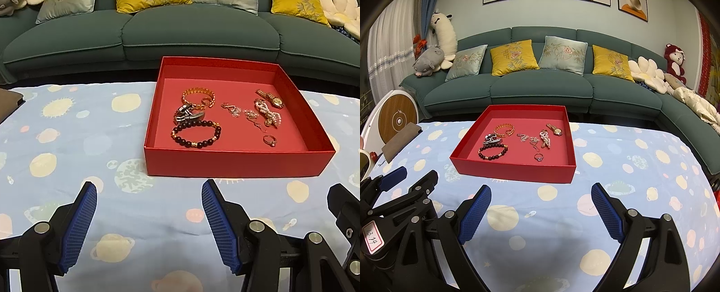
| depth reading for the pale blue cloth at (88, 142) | 28.7 cm |
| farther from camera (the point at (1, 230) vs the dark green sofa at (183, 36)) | The dark green sofa at (183, 36) |
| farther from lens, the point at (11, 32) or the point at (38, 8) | The point at (38, 8) |
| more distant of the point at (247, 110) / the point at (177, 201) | The point at (247, 110) |
